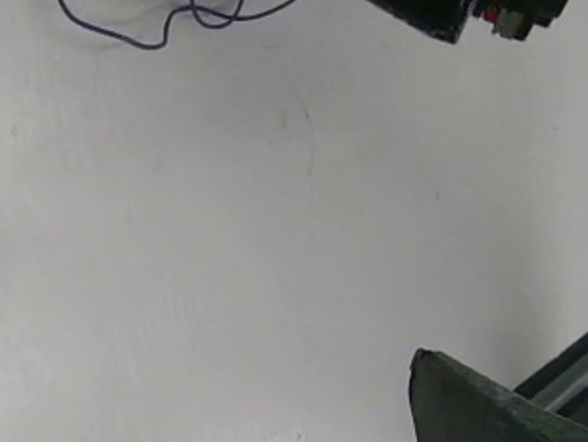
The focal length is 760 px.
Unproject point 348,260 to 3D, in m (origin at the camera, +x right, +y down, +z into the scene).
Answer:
(0.028, 0.021, 0.408)

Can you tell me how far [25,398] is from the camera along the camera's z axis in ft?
0.886

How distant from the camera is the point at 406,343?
0.457 metres

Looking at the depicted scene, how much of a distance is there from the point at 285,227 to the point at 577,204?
1.091 ft

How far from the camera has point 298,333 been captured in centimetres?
38.4

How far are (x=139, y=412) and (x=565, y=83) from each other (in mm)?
412

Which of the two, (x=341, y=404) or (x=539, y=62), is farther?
(x=539, y=62)

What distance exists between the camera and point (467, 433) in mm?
118

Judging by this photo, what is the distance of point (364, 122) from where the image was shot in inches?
15.98

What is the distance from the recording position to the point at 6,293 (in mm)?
261

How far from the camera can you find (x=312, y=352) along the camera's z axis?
39.3cm

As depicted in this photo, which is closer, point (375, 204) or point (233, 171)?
point (233, 171)

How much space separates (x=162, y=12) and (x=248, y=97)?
0.058m

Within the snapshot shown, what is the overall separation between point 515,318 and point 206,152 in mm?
321

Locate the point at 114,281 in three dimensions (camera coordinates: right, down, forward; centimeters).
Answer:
(-7.2, 2.4, 29.6)

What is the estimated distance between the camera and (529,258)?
1.852ft

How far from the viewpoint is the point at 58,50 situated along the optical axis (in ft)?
0.885

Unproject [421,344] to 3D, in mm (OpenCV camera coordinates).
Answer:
(78, 76, 470)

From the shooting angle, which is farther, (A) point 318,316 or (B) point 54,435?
(A) point 318,316

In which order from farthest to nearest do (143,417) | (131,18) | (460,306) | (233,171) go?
(460,306) > (233,171) > (143,417) > (131,18)

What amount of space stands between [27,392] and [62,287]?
0.042m

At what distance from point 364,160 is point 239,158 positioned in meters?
0.091

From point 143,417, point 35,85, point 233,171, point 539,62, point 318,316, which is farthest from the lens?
point 539,62
